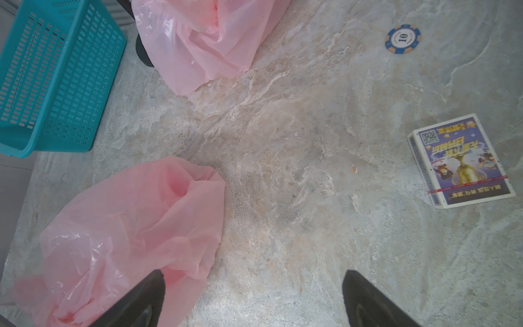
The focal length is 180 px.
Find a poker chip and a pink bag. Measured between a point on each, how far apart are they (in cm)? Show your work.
Poker chip: at (404, 36), depth ≈ 26.1 cm
Pink bag: at (202, 38), depth ≈ 25.3 cm
Gap across the image ≈ 28.5 cm
Depth gap = 26.1 - 25.3 = 0.8 cm
Straight-line distance = sqrt(gap across the image^2 + depth gap^2) = sqrt(28.5^2 + 0.8^2) = 28.5 cm
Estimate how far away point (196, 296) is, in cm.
25.3
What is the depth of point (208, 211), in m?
0.270
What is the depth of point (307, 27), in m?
0.314
